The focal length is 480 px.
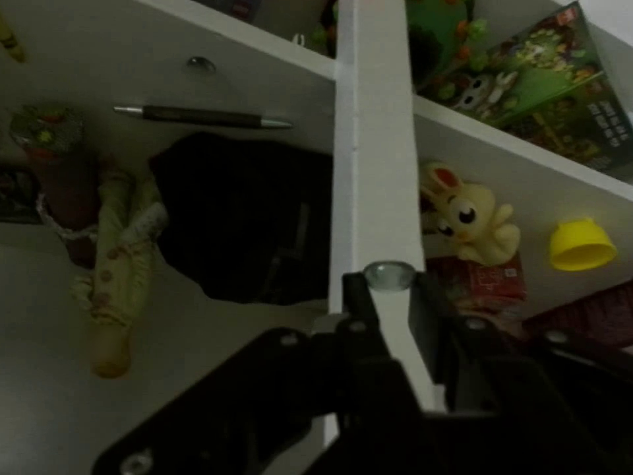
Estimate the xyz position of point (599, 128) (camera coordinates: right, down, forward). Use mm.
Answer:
(339, -130, 592)

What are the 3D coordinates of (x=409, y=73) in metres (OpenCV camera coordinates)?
(0.064, -0.112, 0.334)

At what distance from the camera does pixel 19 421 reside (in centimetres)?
50.5

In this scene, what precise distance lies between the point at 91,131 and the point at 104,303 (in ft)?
0.466

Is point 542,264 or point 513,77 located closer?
point 542,264

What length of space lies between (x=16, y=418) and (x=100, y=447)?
0.092m

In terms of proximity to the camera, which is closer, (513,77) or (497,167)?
(497,167)

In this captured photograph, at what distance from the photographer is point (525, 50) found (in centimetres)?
60.0

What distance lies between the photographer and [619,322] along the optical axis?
1.891 ft

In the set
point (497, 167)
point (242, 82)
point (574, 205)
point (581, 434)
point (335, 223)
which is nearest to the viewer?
point (581, 434)

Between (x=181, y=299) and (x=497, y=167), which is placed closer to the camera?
(x=497, y=167)

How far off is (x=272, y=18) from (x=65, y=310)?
437 mm

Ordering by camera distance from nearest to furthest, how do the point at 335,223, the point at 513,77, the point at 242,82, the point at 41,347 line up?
the point at 335,223, the point at 242,82, the point at 41,347, the point at 513,77

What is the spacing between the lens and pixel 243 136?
0.389m

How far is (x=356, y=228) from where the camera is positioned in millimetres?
254

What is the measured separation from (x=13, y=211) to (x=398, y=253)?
42.0 centimetres

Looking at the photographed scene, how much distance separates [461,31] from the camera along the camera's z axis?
22.67 inches

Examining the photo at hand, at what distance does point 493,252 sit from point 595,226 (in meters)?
0.111

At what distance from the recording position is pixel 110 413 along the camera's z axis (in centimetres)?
54.5

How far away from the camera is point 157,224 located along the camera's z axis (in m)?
0.397

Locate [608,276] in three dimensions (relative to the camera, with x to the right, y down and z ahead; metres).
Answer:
(0.340, 0.045, 0.572)

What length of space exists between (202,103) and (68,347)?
35.7cm

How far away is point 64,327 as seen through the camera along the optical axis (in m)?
0.559
